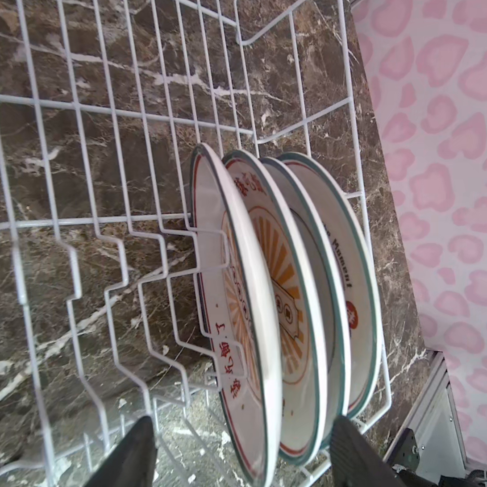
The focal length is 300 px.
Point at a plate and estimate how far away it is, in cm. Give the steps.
Position in the image: (325, 193)
Edge pixels: (312, 159), (373, 391)
Size in the image = sqrt((373 - 312)**2 + (391 - 159)**2) = 240 px
Actual size ~ 13.3 cm
Depth = focal length * actual size / size in the image = 300 * 13.3 / 240 = 16.6 cm
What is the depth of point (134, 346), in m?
0.261
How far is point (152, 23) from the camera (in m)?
0.290
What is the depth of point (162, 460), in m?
0.270
